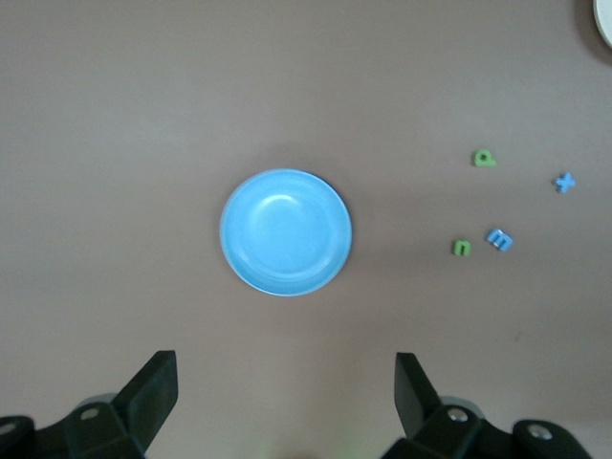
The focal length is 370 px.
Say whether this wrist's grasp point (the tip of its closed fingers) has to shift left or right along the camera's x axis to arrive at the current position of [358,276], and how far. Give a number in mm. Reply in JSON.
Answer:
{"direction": "right", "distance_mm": 91}

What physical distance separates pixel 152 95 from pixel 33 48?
17.9cm

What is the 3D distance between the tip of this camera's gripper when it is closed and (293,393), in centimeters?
53.4

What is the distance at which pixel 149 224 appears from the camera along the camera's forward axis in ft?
1.94

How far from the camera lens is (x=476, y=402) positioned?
658mm

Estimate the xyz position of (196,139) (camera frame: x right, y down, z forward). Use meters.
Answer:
(-0.172, -0.145, 0.566)

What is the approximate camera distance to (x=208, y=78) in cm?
54.9

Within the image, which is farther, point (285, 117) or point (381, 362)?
point (381, 362)

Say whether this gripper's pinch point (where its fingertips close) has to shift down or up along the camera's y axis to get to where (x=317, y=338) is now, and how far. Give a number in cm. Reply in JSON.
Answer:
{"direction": "down", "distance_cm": 11.5}

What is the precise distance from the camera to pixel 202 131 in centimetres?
56.3

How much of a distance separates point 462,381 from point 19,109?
33.14 inches

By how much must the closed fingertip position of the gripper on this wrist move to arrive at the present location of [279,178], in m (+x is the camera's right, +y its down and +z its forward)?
(-0.034, -0.146, 0.400)

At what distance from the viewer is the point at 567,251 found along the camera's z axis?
1.994ft

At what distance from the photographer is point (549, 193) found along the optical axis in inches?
23.18

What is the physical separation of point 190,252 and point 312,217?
205mm

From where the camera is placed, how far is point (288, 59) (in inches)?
21.48

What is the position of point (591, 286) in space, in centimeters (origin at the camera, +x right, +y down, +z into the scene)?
(47.8, 8.9, 62.1)

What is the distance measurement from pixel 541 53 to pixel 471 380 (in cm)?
54.1

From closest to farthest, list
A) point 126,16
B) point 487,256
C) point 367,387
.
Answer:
point 126,16 < point 487,256 < point 367,387

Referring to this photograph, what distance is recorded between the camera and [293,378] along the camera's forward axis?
25.37 inches

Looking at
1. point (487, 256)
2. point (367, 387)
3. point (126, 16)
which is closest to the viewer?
point (126, 16)

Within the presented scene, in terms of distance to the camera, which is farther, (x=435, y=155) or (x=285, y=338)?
(x=285, y=338)

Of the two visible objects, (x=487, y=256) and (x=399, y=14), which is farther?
(x=487, y=256)

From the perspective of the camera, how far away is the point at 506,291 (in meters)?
0.62

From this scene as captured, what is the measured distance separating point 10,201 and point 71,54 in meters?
0.25

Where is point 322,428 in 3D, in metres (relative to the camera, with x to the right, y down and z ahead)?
(0.025, 0.352, 0.665)

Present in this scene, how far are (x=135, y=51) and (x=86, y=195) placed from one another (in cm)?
23.2
